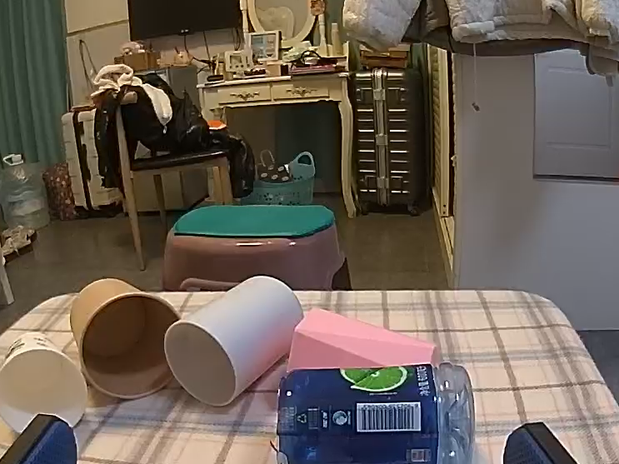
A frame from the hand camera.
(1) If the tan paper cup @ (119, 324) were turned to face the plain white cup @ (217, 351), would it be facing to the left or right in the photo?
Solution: right
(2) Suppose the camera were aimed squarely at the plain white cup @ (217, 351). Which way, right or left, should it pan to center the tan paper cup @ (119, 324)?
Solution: left
